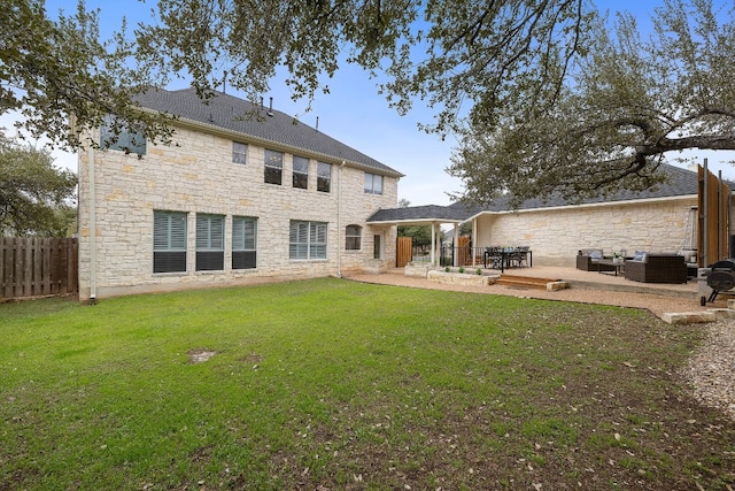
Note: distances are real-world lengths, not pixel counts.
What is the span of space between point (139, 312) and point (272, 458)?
23.5ft

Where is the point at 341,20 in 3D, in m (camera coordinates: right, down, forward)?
(-0.30, -2.64, 3.71)

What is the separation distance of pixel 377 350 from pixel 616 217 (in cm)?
1529

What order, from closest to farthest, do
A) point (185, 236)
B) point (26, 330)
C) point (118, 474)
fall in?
1. point (118, 474)
2. point (26, 330)
3. point (185, 236)

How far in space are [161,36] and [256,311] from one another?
600cm

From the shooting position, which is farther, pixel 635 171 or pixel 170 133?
pixel 635 171

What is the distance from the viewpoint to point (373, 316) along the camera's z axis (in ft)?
23.8

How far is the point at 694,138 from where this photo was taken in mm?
5129

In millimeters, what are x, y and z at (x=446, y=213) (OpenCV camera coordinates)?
(3902, -1595, 15695)

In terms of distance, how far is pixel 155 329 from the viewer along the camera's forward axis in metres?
6.34

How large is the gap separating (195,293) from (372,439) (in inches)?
378

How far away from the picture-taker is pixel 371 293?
10.6 m

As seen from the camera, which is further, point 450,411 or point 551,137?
point 551,137

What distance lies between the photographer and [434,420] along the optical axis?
3143 millimetres

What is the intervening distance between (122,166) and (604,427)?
12841mm

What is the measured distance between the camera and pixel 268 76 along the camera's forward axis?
170 inches

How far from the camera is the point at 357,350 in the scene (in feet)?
16.5

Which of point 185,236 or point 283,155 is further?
point 283,155

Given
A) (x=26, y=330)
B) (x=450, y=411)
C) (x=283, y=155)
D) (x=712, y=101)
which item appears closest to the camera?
(x=450, y=411)

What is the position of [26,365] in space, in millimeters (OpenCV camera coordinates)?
(-4880, 1712, 4535)

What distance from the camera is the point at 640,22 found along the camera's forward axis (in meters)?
6.18

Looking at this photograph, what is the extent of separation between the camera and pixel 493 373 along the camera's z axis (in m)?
4.18

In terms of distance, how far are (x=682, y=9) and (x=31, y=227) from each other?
1994 centimetres
